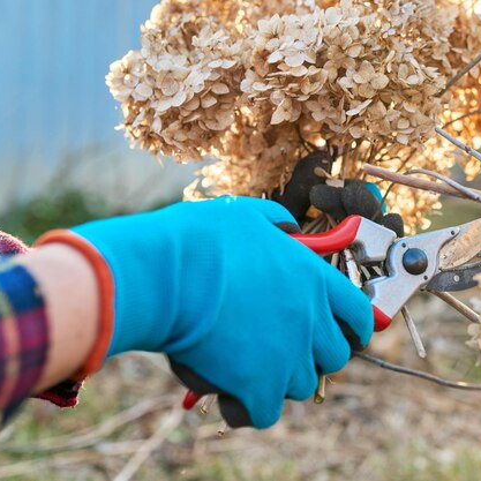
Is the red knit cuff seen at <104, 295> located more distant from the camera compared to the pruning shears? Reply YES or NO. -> NO
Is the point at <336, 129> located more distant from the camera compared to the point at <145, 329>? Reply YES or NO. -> YES
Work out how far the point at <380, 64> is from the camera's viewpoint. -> 84.8 centimetres
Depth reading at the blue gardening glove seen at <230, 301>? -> 76.2 centimetres
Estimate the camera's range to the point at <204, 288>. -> 75.7 centimetres
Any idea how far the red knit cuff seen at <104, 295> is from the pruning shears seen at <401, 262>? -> 21.5 centimetres
